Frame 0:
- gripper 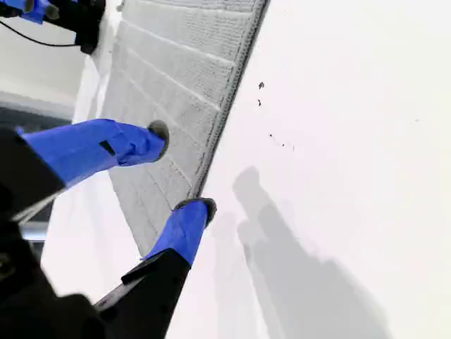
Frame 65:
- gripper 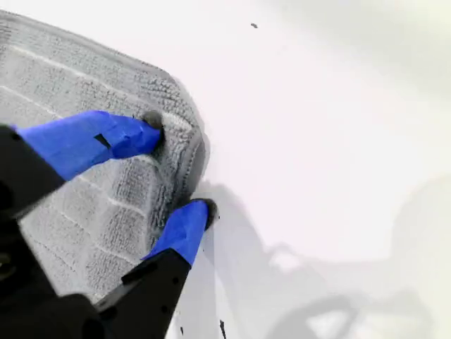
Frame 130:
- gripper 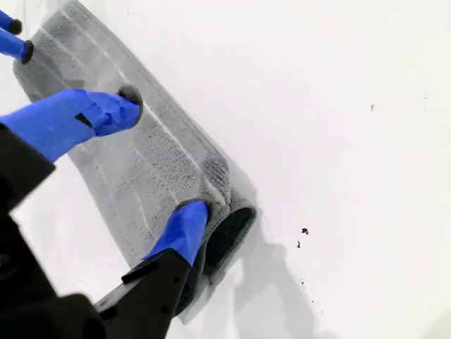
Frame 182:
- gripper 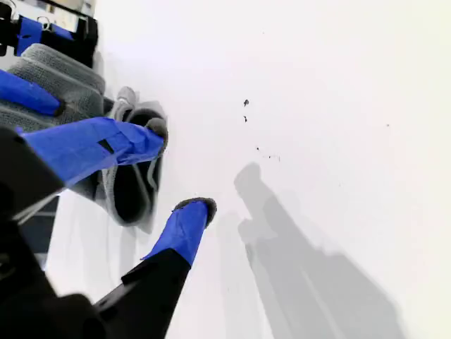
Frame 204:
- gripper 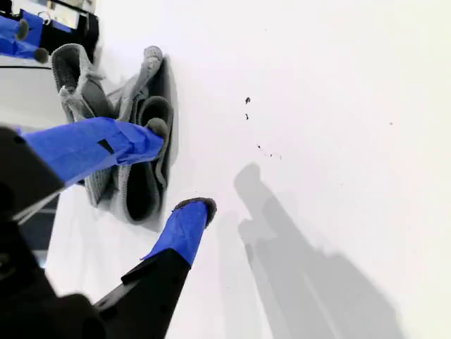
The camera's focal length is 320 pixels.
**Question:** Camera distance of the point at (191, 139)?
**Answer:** The point at (191, 139) sits about 19.9 cm away.

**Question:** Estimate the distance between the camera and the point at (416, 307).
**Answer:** 8.9 cm, roughly.

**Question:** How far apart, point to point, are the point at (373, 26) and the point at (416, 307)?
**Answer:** The distance is about 9.0 cm.

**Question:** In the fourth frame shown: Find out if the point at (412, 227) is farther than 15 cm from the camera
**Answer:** no

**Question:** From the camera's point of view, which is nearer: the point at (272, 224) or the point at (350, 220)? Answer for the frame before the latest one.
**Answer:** The point at (350, 220) is in front.

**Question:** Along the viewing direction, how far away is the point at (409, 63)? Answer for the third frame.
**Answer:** 16.2 cm or so.

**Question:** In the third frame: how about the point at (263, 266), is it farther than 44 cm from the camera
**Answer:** no

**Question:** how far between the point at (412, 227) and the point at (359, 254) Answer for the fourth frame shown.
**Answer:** About 1.9 cm, straight-line.

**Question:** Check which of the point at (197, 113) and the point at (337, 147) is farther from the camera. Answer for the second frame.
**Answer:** It's the point at (197, 113).

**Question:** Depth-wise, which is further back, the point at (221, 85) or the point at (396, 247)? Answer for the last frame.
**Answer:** The point at (221, 85), it's more distant.

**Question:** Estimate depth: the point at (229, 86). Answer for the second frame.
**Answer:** That's 13.8 cm.

